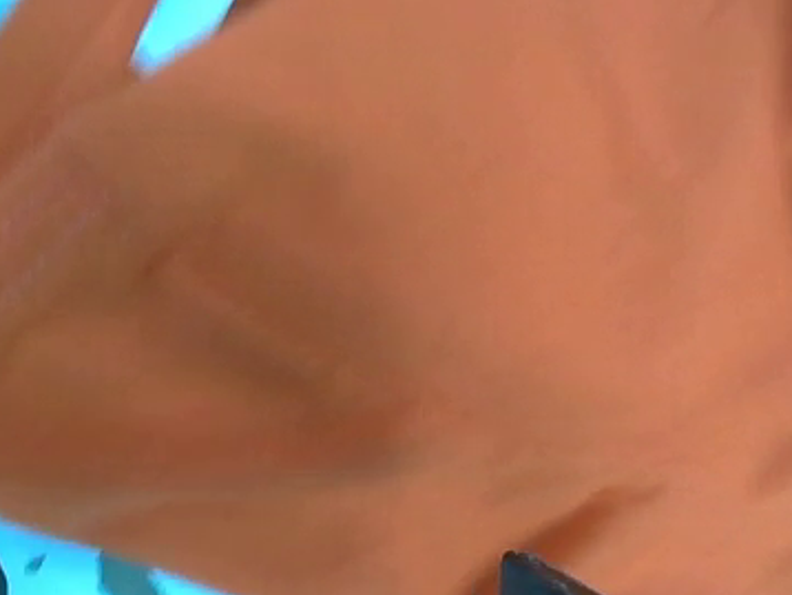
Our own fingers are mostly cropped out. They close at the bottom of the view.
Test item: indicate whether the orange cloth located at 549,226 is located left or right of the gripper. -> right
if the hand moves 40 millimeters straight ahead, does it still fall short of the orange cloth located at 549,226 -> yes
